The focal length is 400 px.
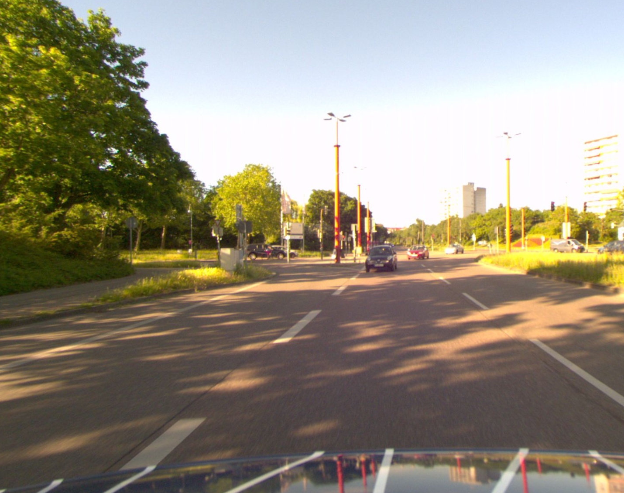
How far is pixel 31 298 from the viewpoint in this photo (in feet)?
47.0

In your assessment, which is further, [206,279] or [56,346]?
[206,279]

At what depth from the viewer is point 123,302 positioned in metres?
13.3

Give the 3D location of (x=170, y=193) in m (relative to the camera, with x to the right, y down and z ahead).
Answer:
(-7.64, -3.00, 24.88)

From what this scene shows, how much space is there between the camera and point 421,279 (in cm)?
1702

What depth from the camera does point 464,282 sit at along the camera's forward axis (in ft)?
48.6

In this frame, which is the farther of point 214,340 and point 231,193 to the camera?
point 231,193

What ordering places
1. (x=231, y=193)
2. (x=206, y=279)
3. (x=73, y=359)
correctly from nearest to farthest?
(x=73, y=359)
(x=206, y=279)
(x=231, y=193)

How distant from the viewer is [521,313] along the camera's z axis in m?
8.15

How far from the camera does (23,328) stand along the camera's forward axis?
33.9 feet

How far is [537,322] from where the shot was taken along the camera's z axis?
7130 millimetres

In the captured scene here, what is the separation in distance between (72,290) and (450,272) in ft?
54.0

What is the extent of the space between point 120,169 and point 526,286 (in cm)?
1966

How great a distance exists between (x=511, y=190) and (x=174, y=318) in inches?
1441

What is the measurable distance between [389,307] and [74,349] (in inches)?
260

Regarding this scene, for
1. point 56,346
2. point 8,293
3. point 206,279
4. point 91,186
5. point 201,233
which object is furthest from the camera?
point 201,233

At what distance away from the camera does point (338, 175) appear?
34.2 meters

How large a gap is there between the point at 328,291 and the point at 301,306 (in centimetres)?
340

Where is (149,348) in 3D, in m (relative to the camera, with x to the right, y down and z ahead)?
(-2.73, 1.80, 7.71)

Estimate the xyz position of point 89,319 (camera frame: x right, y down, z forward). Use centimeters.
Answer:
(-544, 188, 1148)

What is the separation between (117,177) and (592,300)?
2166 cm

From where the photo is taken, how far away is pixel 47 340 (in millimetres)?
9033

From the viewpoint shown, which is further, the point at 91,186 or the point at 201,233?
the point at 201,233
